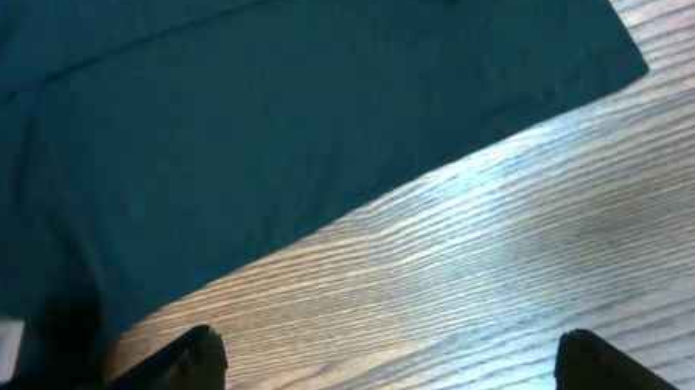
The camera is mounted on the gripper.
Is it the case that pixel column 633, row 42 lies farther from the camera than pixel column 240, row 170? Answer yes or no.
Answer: No.
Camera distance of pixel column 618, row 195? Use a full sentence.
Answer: The estimated depth of pixel column 618, row 195 from the camera is 25.4 cm.
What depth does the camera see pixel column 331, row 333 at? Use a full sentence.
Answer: In this image, the depth of pixel column 331, row 333 is roughly 33.0 cm.
